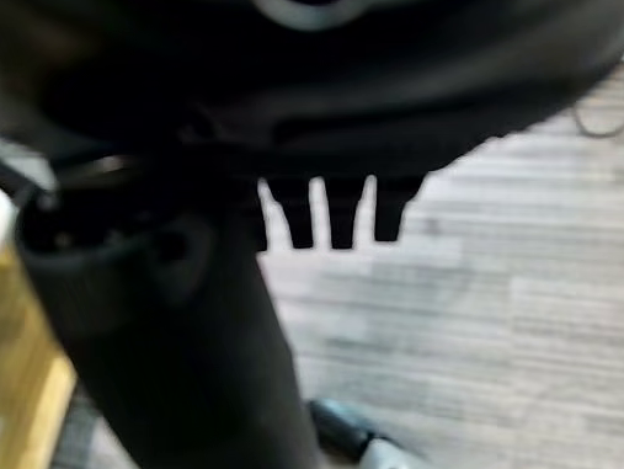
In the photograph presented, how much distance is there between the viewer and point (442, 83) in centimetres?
5.3

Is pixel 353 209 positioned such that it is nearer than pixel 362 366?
Yes

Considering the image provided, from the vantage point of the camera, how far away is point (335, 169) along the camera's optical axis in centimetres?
6.9

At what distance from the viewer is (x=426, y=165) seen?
67 mm

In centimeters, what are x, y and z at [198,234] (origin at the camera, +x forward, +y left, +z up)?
(7.7, 2.3, 0.0)

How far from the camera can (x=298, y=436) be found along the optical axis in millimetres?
112

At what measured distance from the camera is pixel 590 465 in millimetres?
441

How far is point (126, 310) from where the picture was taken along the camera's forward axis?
0.072 metres

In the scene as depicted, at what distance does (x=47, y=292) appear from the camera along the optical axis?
0.071 meters

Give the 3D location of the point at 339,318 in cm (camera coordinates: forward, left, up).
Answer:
(59.3, -4.3, -13.5)

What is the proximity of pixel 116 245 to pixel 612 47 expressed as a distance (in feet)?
0.278

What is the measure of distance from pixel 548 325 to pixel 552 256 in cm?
11.0

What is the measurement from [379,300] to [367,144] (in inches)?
21.60

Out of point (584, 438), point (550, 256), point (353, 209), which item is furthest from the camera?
point (550, 256)

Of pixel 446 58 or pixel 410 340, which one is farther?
pixel 410 340

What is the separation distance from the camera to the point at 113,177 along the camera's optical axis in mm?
68

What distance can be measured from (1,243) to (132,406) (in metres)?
0.409

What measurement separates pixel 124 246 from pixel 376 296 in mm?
550

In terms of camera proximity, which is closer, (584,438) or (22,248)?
(22,248)

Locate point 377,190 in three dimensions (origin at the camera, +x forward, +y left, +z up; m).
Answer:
(0.105, -0.019, 0.013)

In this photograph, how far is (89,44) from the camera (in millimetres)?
50

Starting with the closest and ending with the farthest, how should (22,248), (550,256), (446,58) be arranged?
(446,58)
(22,248)
(550,256)

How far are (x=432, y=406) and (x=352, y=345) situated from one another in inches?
5.68
